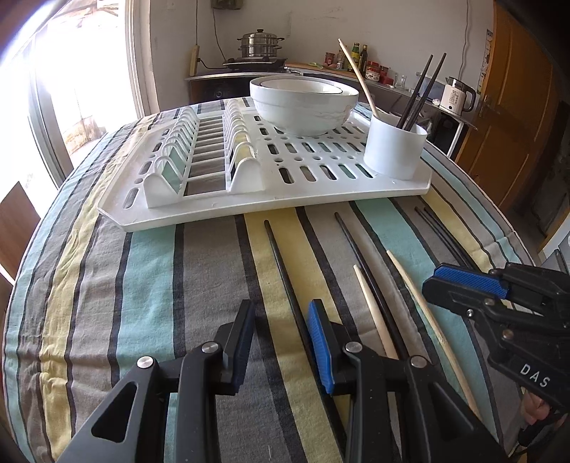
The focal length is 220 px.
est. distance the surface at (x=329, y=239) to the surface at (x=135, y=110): 1.44 m.
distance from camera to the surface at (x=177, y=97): 1.03 m.
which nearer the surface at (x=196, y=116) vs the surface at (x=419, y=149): The surface at (x=419, y=149).
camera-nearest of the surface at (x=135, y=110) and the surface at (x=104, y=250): The surface at (x=104, y=250).
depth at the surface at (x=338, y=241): 0.17 m.
